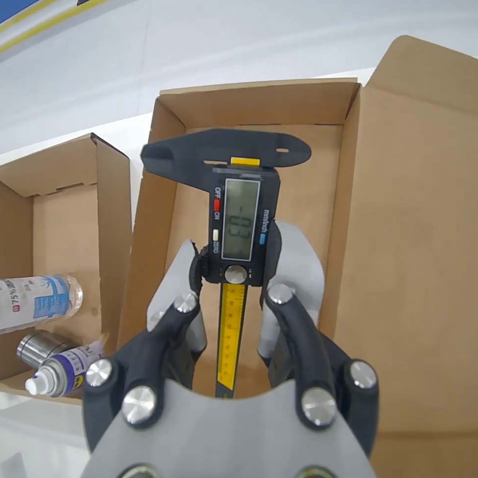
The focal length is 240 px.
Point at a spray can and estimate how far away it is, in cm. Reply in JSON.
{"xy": [60, 374], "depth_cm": 23.3}
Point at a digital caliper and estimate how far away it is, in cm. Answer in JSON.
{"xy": [231, 164], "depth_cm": 11.0}
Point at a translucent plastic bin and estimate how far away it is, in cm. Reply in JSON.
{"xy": [34, 450], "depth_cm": 30.5}
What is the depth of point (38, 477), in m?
0.296
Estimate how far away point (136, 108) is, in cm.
133.3
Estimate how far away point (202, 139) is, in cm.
10.9
